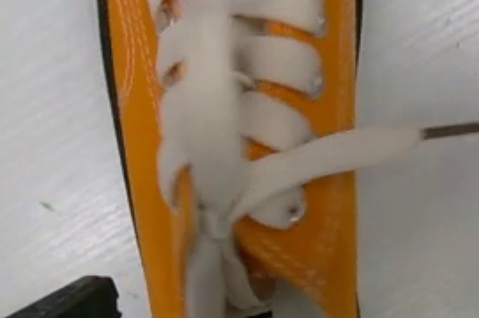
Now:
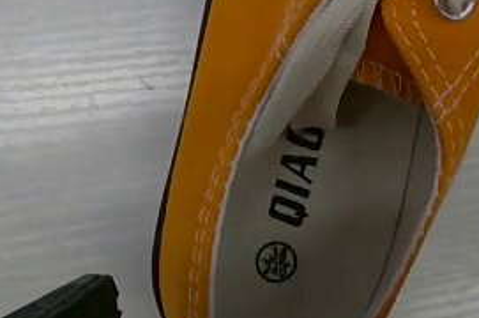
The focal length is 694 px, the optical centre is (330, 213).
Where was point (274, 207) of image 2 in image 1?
out of view
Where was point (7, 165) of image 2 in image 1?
out of view
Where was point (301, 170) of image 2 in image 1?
out of view
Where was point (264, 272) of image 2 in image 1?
out of view
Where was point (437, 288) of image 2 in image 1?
out of view
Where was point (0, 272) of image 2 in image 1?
out of view
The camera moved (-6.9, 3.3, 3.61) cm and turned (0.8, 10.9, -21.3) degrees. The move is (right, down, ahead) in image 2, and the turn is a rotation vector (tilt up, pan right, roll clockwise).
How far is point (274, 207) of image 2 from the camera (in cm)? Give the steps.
In image 1: out of view, so can't triangulate
Depth ~ 18.7 cm
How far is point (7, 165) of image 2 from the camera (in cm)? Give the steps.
In image 1: out of view, so can't triangulate
Depth ~ 19.2 cm
